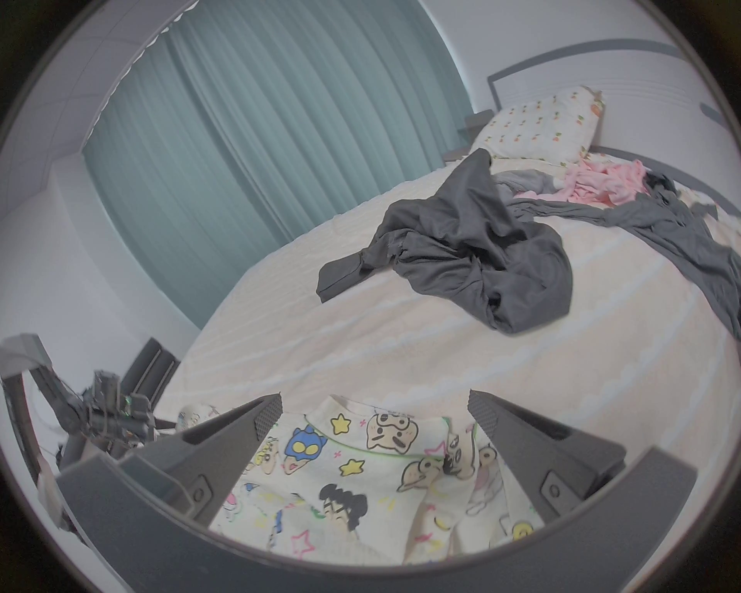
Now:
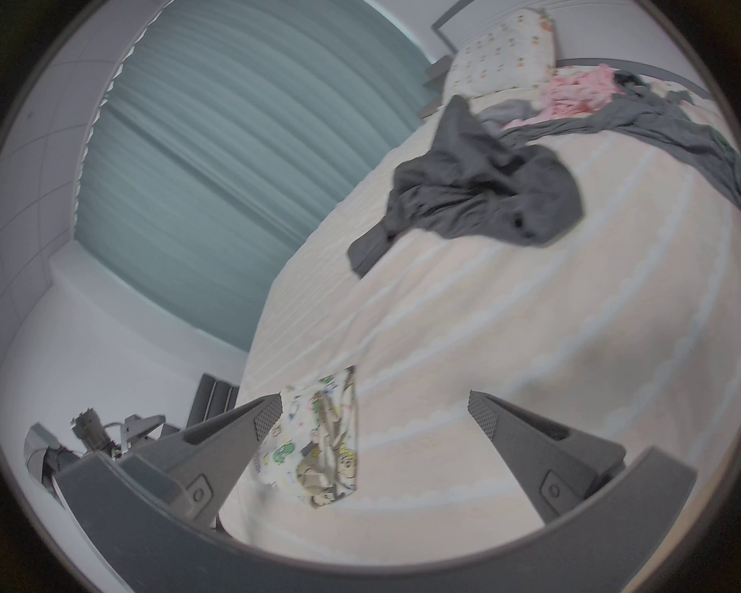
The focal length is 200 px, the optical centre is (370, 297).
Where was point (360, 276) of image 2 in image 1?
[323, 300]
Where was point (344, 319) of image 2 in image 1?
[293, 339]
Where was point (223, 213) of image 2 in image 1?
[224, 185]
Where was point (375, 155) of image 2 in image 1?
[388, 181]
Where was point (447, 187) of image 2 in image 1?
[436, 241]
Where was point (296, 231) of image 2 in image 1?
[288, 227]
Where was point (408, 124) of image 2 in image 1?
[429, 163]
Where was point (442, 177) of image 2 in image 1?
[435, 228]
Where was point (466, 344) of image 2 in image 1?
[397, 416]
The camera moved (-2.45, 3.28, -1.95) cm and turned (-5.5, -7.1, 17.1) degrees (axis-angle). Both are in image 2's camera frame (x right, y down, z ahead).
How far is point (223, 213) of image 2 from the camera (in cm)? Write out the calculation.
In image 1: (224, 185)
Lens distortion: too large to triangulate
Depth by eye ≈ 126.6 cm
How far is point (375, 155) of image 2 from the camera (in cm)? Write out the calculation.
In image 1: (388, 181)
Lens distortion: too large to triangulate
Depth by eye ≈ 124.3 cm
